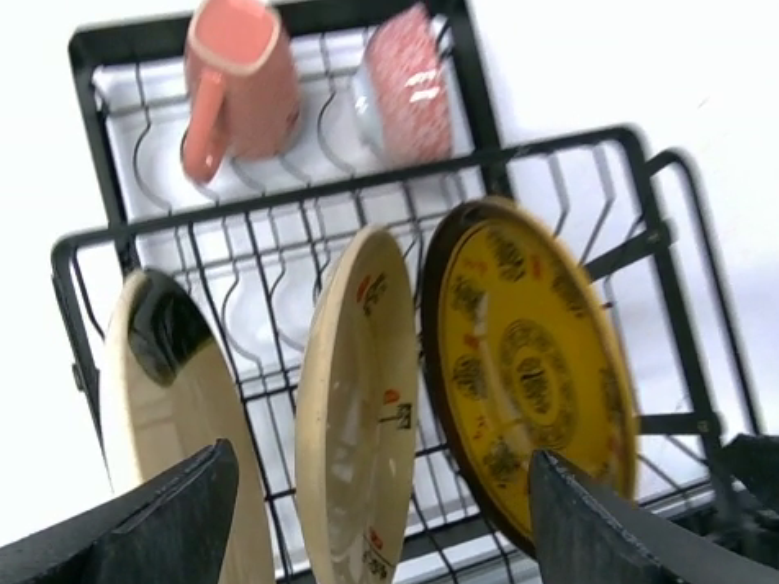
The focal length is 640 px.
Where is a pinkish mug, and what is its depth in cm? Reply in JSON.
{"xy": [243, 85], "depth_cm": 39.2}
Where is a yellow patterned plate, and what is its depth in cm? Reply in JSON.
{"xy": [524, 362], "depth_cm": 26.7}
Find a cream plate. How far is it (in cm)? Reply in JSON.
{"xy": [355, 403], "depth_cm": 28.1}
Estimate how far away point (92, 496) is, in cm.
47.5
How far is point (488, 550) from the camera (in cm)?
53.1
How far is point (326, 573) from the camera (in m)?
0.195
